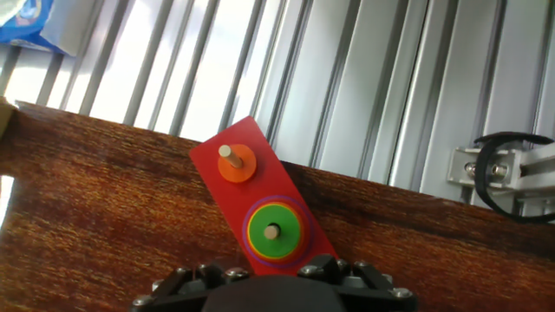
Q1. Which lies at the greater depth: the point at (260, 55) or the point at (261, 227)?
A1. The point at (260, 55).

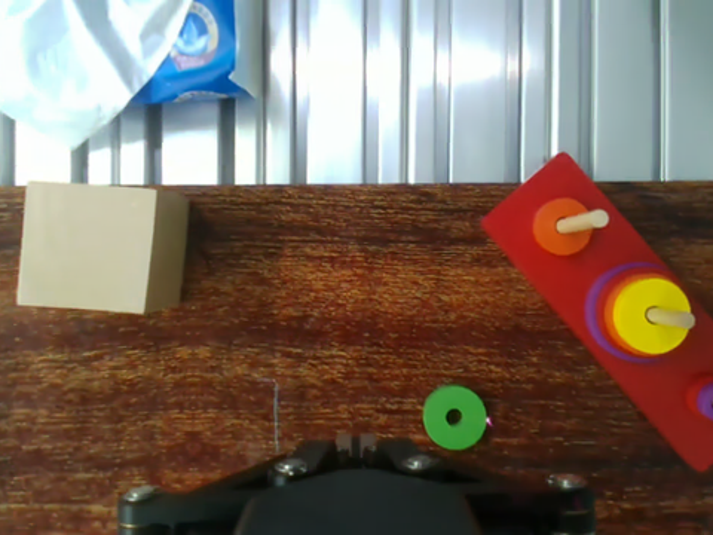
Q2. Which lies at the greater depth: the point at (31, 281) or the point at (597, 473)?
A2. The point at (597, 473).

